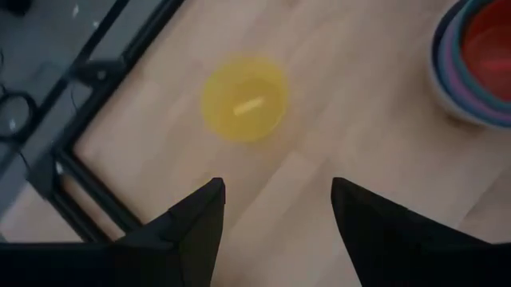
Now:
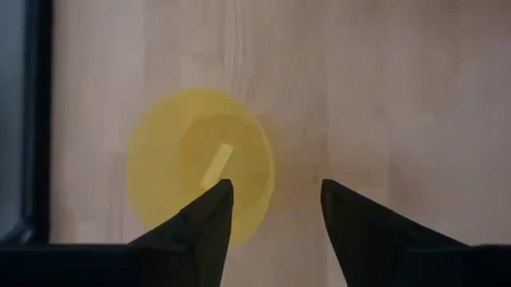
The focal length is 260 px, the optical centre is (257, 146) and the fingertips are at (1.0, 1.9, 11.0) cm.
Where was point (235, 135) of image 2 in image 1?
[268, 95]
